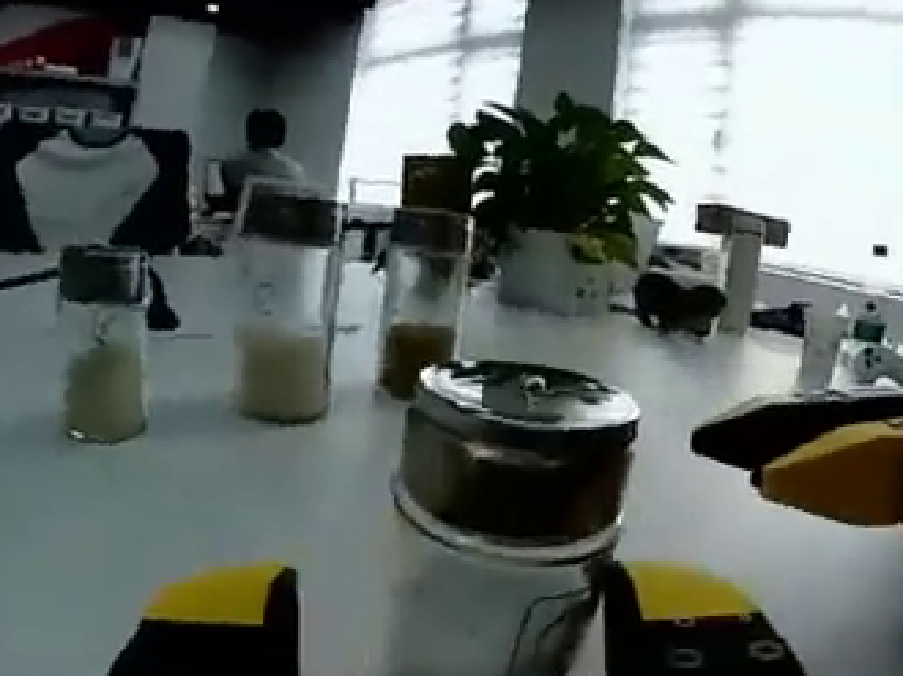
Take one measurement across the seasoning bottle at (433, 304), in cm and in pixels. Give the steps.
True span ≈ 5.0 cm
Opposite edges: (385, 301), (461, 307)
Apparent span = √((461 - 385)² + (307 - 301)²) = 76 px
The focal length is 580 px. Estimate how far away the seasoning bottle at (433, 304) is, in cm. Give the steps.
Depth = focal length · true span / apparent span = 580 · 5.0 / 76 = 38.2 cm
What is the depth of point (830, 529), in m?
0.239
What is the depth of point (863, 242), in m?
1.867
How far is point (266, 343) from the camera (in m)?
0.295
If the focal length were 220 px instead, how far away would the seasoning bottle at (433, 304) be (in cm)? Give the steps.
Depth = focal length · true span / apparent span = 220 · 5.0 / 76 = 14.5 cm
